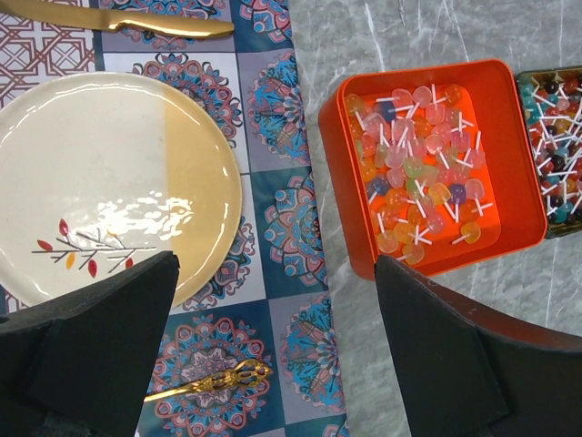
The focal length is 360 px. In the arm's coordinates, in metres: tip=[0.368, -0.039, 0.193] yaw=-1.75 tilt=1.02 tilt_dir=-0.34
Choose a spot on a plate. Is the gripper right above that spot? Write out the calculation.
Plate: at (120, 172)
Where the gripper would land: (236, 263)
Error right in the picture ~ -0.100 m
Error up in the picture ~ 0.074 m
Picture right, in the arm's axes = (cos(yaw), sin(yaw)) = (cos(-1.75), sin(-1.75)) = (-0.178, -0.984)
Picture up, in the arm's axes = (-sin(yaw), cos(yaw)) = (0.984, -0.178)
Move = error right * picture right + error up * picture up = -0.100 * (-0.178, -0.984) + 0.074 * (0.984, -0.178) = (0.091, 0.085) m
Target = tip + move = (0.368, -0.039) + (0.091, 0.085) = (0.459, 0.046) m
Distance to move = sqrt(0.091**2 + 0.085**2) = 0.125 m
Lined up (within 0.02 m)? 0.125 >= 0.02, so no
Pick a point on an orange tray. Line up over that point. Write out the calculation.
Orange tray: at (516, 225)
Where the gripper would land: (236, 263)
Error right in the picture ~ 0.287 m
Error up in the picture ~ 0.042 m
Picture right, in the arm's axes = (cos(yaw), sin(yaw)) = (cos(-1.75), sin(-1.75)) = (-0.178, -0.984)
Picture up, in the arm's axes = (-sin(yaw), cos(yaw)) = (0.984, -0.178)
Move = error right * picture right + error up * picture up = 0.287 * (-0.178, -0.984) + 0.042 * (0.984, -0.178) = (-0.010, -0.290) m
Target = tip + move = (0.368, -0.039) + (-0.010, -0.290) = (0.358, -0.329) m
Distance to move = sqrt((-0.010)**2 + (-0.290)**2) = 0.290 m
Lined up before the move (within 0.02 m)? 0.290 >= 0.02, so no
